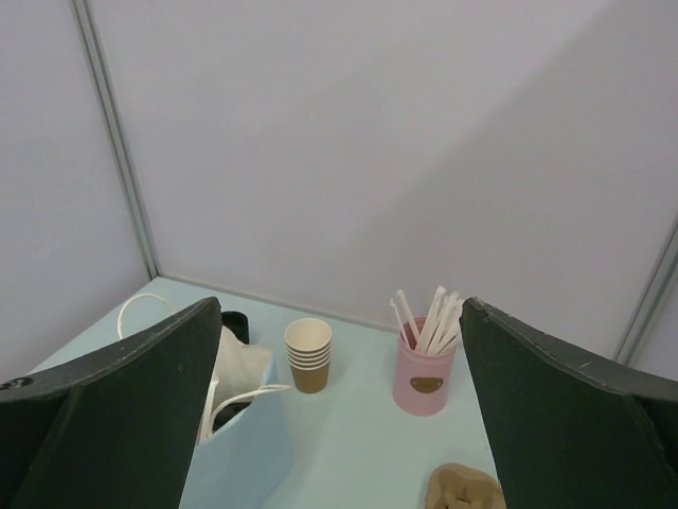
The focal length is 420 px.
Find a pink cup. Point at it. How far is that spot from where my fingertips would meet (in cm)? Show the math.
Where the fingertips would meet: pixel (340, 304), depth ~ 14.9 cm
Pink cup: pixel (422, 375), depth ~ 72.7 cm
Forward = object depth - fingertip depth = 72.7 - 14.9 = 57.8 cm
Right of the fingertips ~ 13.9 cm
Down from the fingertips ~ 19.1 cm
Total distance = sqrt(forward**2 + right**2 + down**2) = sqrt(57.8**2 + 13.9**2 + 19.1**2) = 62.4 cm
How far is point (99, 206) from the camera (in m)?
1.010
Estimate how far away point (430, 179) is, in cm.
80.0
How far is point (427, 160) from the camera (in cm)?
78.5
